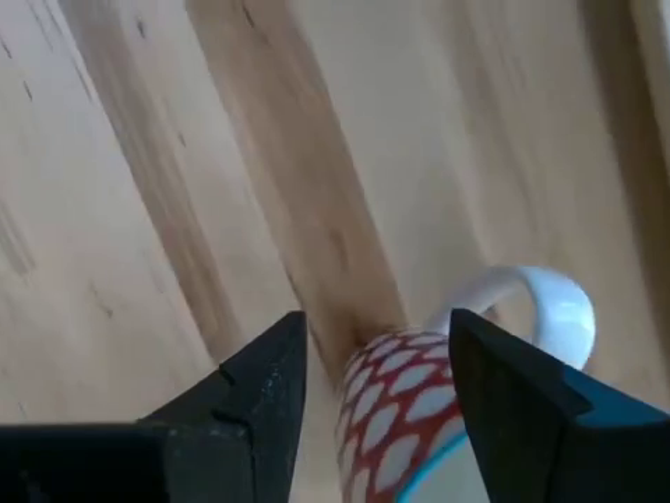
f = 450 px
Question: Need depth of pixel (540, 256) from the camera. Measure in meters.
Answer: 0.216 m.

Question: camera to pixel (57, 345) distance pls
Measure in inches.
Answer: 7.4 in.

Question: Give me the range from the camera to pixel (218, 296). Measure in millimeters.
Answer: 195 mm.

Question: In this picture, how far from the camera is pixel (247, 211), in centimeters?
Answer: 19.3 cm.

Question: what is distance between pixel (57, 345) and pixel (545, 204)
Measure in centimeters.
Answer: 22.4 cm.

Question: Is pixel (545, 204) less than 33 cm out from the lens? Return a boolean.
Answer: True

